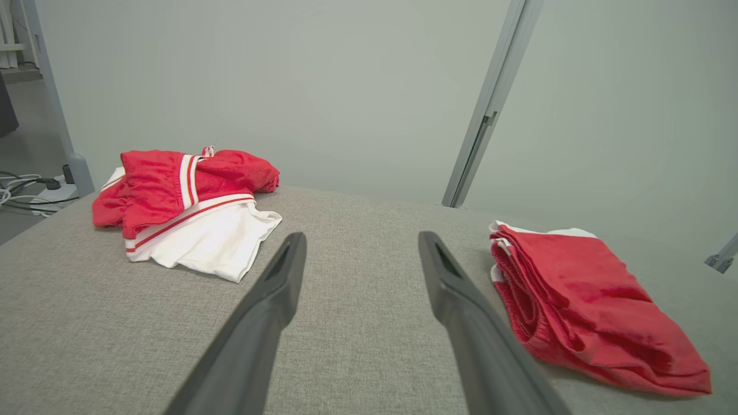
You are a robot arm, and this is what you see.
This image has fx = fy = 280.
lens-to-pixel [639, 78] distance	641 millimetres.
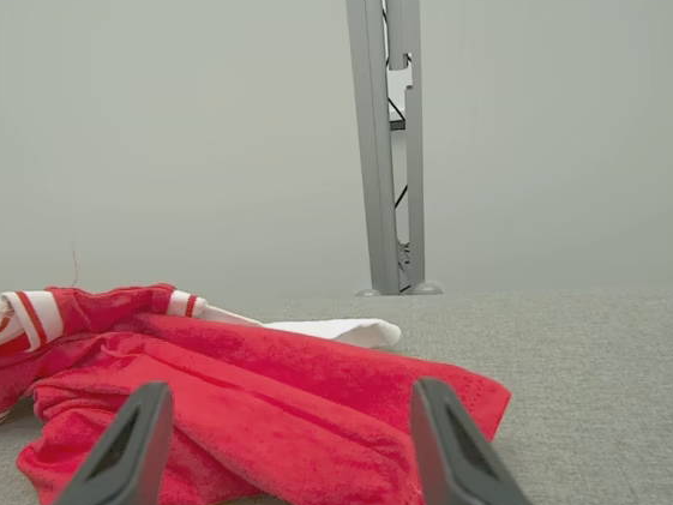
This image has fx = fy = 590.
lens-to-pixel [70, 236] distance	766 millimetres.
